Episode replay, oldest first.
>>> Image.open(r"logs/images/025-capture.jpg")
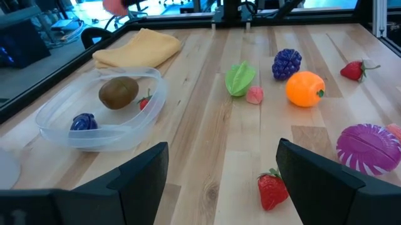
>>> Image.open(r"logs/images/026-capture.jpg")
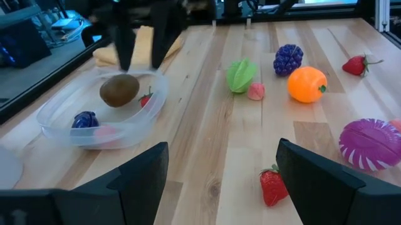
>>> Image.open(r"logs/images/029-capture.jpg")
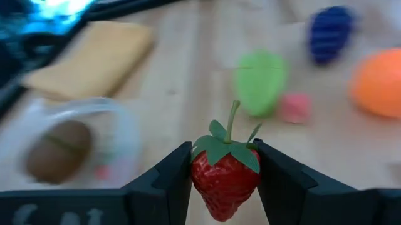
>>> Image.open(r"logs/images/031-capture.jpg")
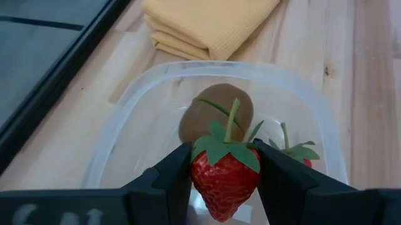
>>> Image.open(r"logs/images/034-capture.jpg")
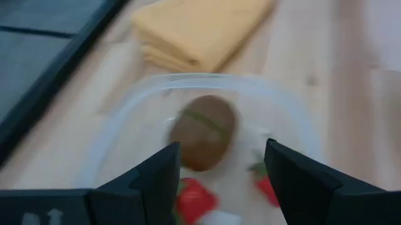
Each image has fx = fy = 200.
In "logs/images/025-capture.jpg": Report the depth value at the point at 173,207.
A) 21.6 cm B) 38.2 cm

A) 21.6 cm

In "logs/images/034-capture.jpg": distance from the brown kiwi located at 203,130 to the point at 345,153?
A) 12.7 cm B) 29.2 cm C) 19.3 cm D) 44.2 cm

A) 12.7 cm

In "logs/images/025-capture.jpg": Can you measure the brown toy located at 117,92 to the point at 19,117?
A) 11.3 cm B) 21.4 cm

B) 21.4 cm

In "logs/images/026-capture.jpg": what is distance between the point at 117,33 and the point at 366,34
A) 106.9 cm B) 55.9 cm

B) 55.9 cm

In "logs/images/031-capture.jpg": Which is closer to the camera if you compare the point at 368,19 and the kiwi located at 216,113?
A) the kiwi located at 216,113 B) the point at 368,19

A) the kiwi located at 216,113

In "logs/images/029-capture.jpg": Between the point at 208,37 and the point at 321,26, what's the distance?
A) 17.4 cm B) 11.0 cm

A) 17.4 cm

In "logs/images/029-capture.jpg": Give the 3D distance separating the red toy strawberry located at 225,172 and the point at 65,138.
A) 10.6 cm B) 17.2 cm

B) 17.2 cm

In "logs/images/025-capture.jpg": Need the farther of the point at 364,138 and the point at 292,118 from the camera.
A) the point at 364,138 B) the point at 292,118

B) the point at 292,118

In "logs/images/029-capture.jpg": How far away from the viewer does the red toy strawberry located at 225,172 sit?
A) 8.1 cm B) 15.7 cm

A) 8.1 cm

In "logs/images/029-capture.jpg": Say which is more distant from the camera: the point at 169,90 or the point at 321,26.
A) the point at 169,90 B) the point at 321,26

A) the point at 169,90

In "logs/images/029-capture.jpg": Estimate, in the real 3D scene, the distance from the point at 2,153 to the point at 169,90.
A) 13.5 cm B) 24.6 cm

B) 24.6 cm

